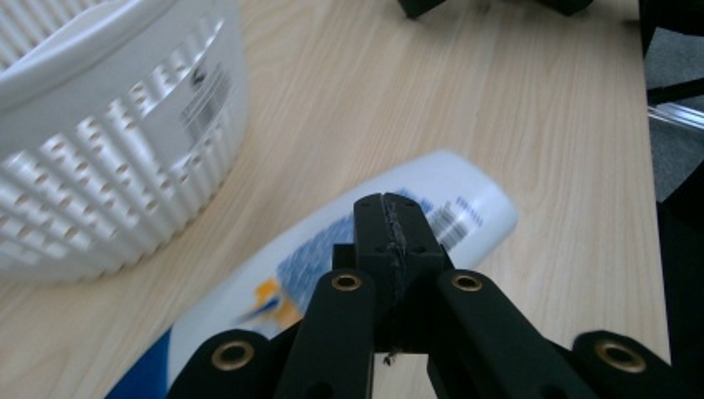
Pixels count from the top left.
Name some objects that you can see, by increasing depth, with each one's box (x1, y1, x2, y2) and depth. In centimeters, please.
black object: [169, 195, 704, 399]; 9.6 cm
white plastic basket: [0, 0, 247, 283]; 9.7 cm
black object: [658, 161, 704, 389]; 38.7 cm

